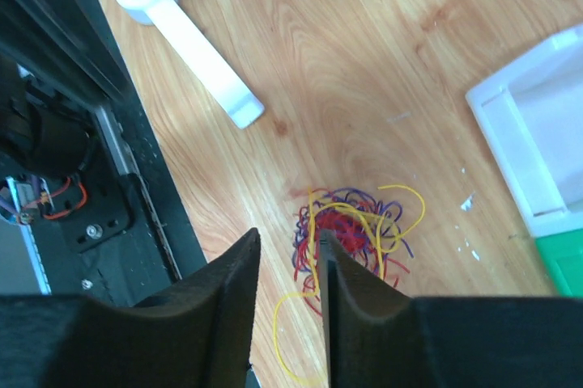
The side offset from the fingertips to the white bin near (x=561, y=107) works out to 22 cm to the right.
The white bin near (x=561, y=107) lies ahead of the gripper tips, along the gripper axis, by 15 cm.
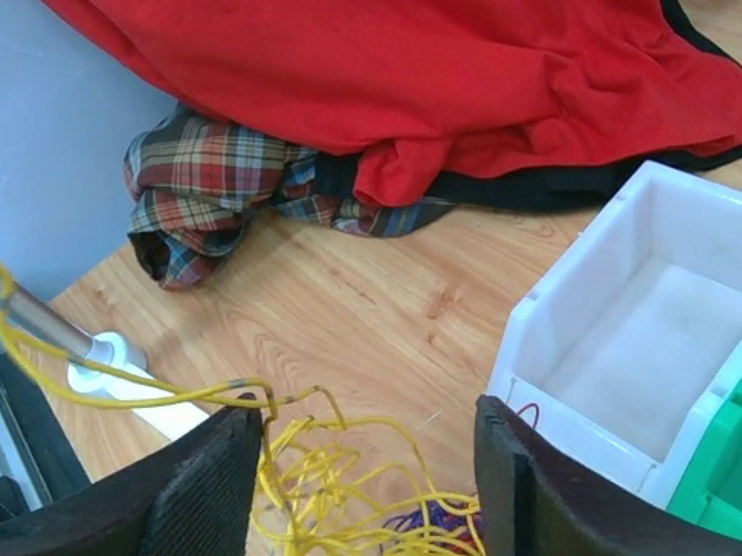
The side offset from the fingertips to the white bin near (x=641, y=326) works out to 17 cm to the right.
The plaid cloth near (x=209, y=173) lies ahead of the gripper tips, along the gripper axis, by 35 cm.
